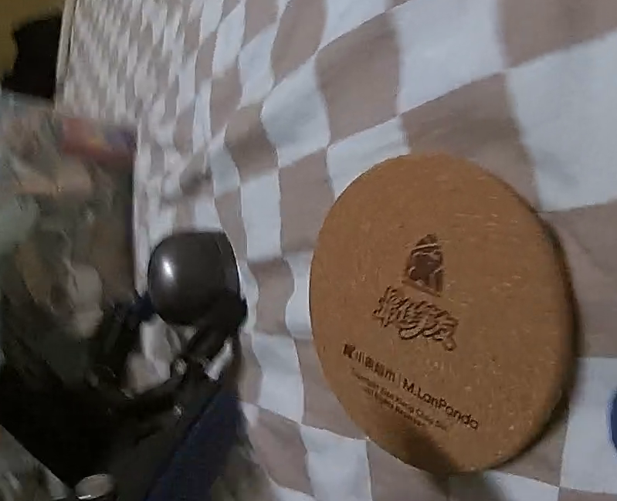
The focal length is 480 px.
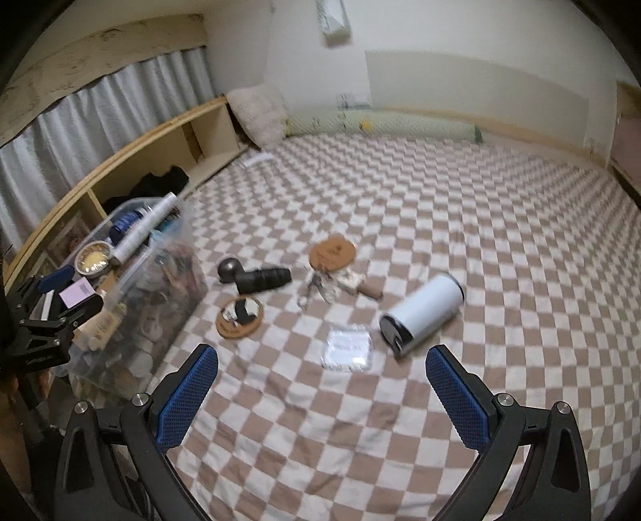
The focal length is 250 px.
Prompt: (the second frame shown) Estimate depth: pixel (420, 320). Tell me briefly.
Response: Around 31.0 centimetres.

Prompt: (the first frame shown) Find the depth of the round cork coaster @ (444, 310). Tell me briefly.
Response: Around 12.1 centimetres.

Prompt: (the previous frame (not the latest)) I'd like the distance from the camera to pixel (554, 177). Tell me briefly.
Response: Its depth is about 10.0 centimetres.

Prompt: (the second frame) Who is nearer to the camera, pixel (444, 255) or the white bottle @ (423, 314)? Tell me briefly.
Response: The closer one is the white bottle @ (423, 314).

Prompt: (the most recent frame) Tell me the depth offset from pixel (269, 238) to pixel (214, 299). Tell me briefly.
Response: About -10.9 centimetres.

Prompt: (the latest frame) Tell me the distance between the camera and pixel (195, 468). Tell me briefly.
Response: Roughly 24.1 centimetres from the viewpoint.

